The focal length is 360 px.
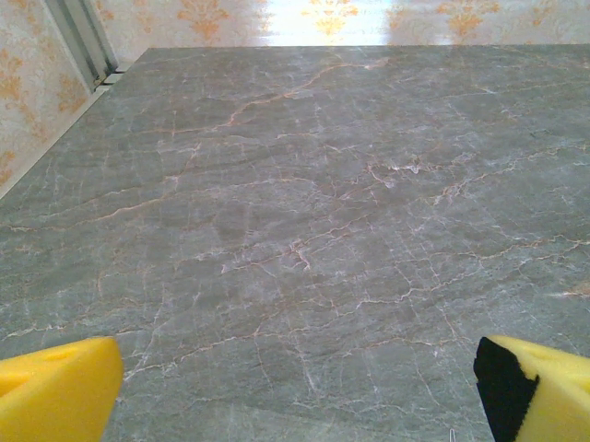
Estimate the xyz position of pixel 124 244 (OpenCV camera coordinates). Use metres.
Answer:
(-0.105, 0.014, 0.229)

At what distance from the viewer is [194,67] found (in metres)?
0.400

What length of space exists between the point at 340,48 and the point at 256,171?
226mm

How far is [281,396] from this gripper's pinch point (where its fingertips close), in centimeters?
8.1

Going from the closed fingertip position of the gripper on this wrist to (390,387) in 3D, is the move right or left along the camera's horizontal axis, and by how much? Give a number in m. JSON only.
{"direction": "right", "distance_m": 0.043}

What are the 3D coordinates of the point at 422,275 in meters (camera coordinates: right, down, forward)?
(0.073, 0.030, 0.199)

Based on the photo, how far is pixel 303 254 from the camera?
21.4 cm

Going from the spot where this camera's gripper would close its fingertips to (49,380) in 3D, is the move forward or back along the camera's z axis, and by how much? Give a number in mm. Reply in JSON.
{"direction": "back", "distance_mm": 22}

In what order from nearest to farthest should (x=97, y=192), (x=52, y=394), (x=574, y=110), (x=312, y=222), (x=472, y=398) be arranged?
(x=52, y=394) → (x=472, y=398) → (x=312, y=222) → (x=97, y=192) → (x=574, y=110)

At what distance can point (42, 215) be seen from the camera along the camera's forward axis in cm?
25.3

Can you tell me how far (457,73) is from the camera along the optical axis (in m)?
0.352

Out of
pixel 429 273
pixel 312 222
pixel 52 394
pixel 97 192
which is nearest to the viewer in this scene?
pixel 52 394

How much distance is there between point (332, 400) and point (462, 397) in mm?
56

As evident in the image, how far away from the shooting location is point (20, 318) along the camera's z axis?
0.648 ft

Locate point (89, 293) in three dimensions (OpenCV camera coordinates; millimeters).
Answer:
(-115, 41, 206)

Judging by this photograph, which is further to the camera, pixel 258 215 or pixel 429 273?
pixel 258 215

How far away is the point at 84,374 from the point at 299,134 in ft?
0.810

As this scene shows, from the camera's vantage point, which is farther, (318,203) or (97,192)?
(97,192)

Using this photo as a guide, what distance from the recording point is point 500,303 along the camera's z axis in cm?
18.4

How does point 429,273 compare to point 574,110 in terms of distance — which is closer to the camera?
point 429,273

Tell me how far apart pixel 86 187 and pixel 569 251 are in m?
0.321

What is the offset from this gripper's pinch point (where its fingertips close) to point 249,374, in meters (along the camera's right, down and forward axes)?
(-0.020, 0.037, 0.075)

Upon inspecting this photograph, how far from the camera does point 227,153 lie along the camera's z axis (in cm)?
28.7

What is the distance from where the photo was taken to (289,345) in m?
0.177

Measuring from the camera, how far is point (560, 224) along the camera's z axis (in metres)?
0.216

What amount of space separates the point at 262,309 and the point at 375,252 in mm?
73

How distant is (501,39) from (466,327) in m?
0.353
